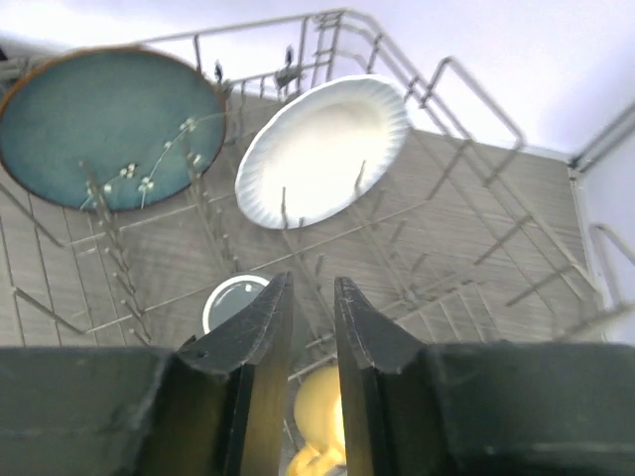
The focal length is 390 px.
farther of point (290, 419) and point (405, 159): Point (405, 159)
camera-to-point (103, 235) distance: 19 inches
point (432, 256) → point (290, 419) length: 11 inches
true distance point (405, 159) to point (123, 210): 16 inches
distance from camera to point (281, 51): 24 inches
